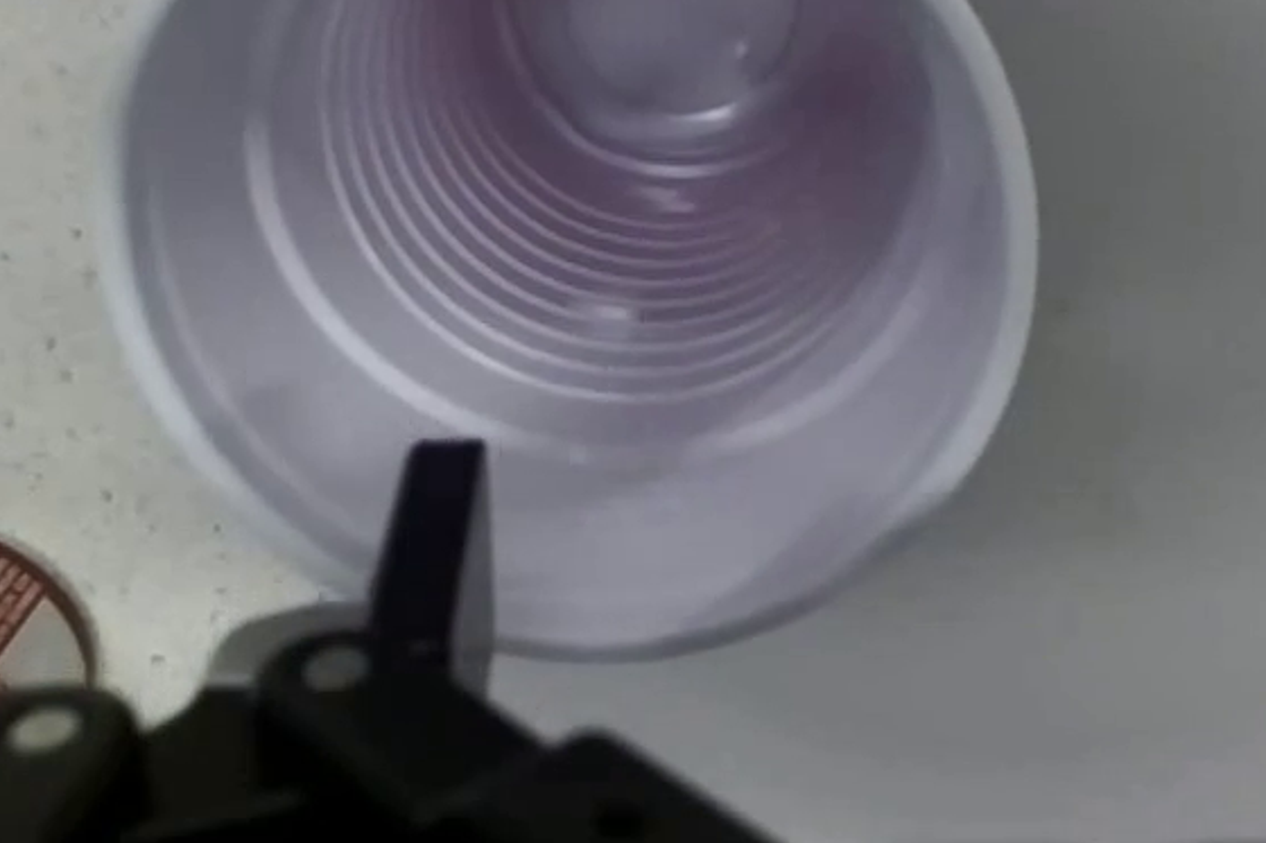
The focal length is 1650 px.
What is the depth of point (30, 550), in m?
0.33
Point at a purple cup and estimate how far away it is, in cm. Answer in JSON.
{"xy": [564, 186], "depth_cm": 26.8}
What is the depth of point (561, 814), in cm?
9.1
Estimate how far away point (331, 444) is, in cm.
19.3
